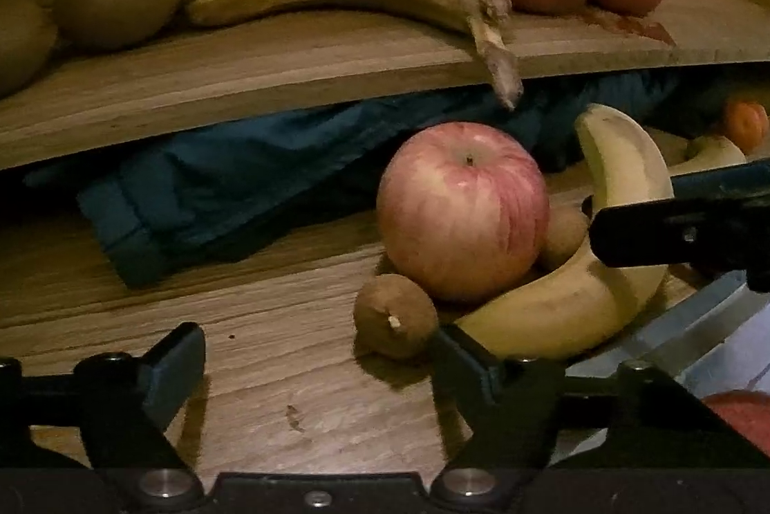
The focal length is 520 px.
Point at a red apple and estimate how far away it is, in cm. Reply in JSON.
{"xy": [464, 208], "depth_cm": 15.4}
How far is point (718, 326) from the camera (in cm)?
15.2
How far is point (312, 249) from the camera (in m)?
0.211
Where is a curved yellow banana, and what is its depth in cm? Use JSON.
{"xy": [579, 305], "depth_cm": 14.6}
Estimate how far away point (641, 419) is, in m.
0.073
